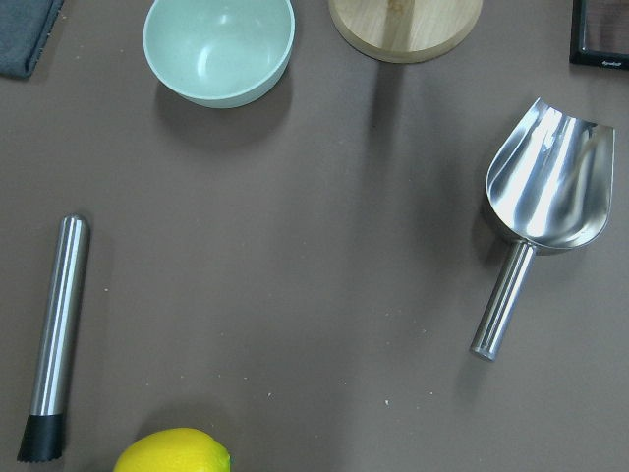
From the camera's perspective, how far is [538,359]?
0.370m

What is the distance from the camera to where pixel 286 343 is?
38.8 centimetres

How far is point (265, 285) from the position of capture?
1.313 feet

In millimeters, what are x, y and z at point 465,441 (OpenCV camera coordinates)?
(119, 164, 362)

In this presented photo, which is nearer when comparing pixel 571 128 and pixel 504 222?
pixel 504 222

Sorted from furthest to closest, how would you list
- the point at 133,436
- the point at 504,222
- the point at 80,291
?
the point at 80,291 > the point at 133,436 > the point at 504,222

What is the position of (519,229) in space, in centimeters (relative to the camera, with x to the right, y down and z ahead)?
(16.3, -0.4, 36.3)

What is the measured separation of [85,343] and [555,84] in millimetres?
487

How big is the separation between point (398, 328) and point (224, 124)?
0.817 feet

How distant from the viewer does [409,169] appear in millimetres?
413

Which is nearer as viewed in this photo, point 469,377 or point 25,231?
point 469,377

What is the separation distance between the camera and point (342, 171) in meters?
0.417

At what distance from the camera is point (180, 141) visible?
1.432 feet

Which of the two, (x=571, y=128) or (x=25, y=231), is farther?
(x=25, y=231)

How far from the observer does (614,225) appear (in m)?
0.388

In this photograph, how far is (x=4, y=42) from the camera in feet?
1.520

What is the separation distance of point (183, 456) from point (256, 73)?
13.19 inches

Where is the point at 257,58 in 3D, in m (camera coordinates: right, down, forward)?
(-0.057, -0.170, 0.438)

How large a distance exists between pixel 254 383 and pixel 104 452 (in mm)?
138

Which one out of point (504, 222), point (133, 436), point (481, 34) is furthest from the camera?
point (481, 34)

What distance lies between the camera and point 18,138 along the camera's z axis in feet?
1.481

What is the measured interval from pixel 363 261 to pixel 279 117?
15.9 centimetres

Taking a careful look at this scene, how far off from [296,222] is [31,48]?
32.8 cm
